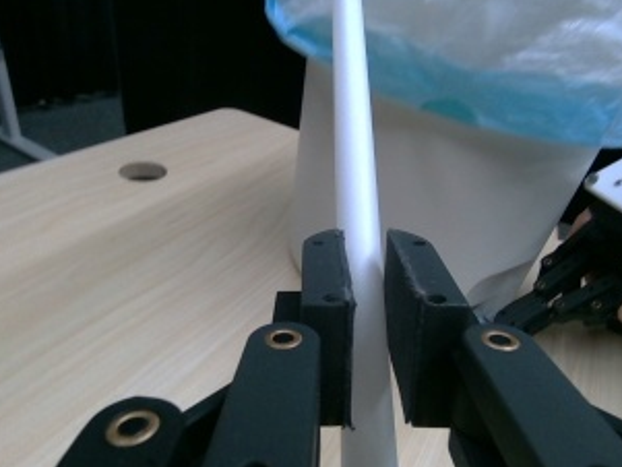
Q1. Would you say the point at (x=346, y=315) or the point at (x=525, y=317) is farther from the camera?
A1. point at (x=525, y=317)

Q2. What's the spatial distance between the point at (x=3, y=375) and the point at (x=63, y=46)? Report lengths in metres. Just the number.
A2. 2.461

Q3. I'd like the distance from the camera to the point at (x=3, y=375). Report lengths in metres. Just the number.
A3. 0.265

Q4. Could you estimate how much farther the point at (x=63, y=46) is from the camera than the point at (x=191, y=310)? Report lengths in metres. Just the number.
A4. 1.922

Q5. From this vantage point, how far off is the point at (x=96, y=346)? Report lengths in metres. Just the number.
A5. 0.291

